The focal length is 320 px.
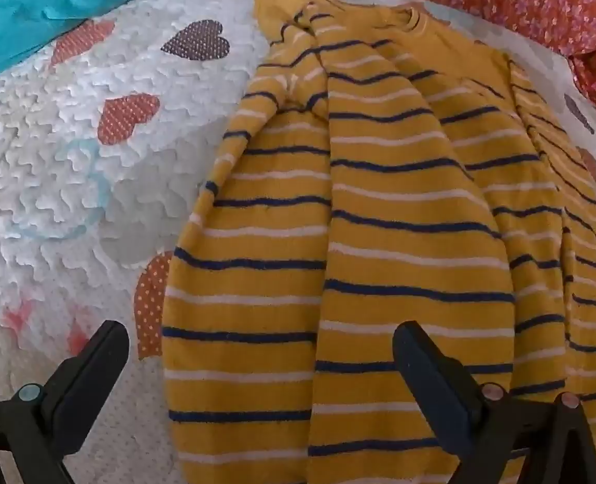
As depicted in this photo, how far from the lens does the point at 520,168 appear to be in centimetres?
19.3

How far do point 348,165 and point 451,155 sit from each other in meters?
0.072

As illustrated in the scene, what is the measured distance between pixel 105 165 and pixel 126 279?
3.84 inches

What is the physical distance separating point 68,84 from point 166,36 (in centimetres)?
11.8

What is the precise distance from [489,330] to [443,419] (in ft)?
0.350

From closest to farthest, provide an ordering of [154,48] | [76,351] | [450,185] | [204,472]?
[204,472] → [76,351] → [450,185] → [154,48]

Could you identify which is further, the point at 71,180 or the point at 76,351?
the point at 71,180

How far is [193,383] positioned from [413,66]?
0.272m

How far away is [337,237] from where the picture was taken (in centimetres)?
17.3

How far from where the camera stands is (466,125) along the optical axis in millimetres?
213

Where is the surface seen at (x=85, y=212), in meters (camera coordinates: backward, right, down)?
(-0.184, -0.145, -0.020)

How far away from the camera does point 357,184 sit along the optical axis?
0.189 m

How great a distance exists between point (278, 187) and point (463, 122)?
0.516 feet

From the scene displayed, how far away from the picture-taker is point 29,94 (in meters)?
0.222

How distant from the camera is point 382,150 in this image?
20.0cm

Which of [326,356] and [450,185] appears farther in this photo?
[450,185]

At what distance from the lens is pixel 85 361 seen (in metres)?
0.074

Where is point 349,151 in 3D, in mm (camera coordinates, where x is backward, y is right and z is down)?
(-199, 34, -58)

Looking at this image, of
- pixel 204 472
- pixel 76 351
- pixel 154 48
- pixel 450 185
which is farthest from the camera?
pixel 154 48

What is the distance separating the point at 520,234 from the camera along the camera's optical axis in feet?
0.592

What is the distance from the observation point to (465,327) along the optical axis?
0.156m

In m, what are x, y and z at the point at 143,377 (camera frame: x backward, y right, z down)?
(-0.145, -0.081, 0.074)

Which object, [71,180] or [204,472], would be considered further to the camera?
[71,180]
